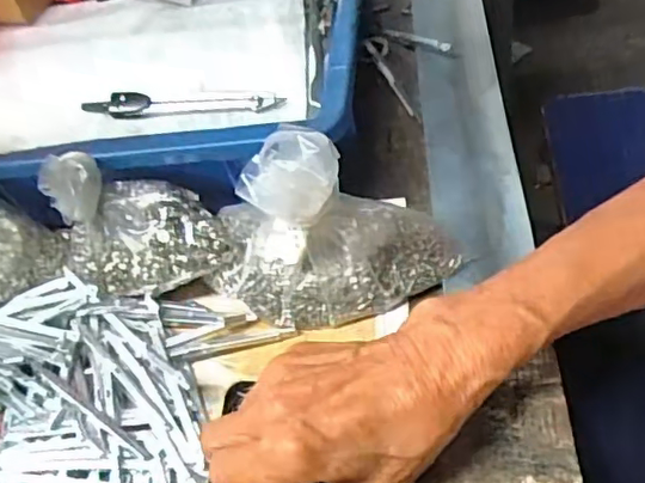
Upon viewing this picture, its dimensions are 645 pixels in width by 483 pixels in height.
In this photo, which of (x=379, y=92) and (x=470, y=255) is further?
(x=379, y=92)

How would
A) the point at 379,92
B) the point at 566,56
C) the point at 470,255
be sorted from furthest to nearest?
the point at 566,56
the point at 379,92
the point at 470,255

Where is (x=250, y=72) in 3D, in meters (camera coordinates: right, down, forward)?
(-0.041, -0.095, 0.377)

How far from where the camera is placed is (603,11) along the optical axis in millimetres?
1461

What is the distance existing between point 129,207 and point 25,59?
12.3 cm

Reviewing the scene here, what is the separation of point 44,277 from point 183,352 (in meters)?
0.118

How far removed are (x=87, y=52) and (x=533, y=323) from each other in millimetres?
297

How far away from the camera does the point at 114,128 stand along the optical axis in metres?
0.390

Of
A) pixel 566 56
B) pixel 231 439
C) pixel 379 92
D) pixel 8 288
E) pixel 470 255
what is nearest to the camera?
pixel 231 439

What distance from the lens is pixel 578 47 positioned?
1.424 metres

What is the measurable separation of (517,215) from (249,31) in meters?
0.186

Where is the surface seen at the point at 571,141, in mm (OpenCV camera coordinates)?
(430, -172, 1157)

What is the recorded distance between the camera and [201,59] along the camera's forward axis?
0.389 m

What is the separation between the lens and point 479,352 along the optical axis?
0.865 feet

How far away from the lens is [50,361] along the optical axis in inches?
14.23

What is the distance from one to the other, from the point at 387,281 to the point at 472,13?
0.260 metres

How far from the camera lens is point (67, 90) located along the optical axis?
1.302 feet

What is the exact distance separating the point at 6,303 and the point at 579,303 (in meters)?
0.325

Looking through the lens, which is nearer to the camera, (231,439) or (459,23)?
(231,439)

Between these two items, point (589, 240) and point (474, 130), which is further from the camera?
point (474, 130)

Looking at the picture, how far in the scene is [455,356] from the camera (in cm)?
26.3

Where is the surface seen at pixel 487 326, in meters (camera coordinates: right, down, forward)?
(0.066, 0.034, 0.269)

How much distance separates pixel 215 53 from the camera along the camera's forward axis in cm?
38.8
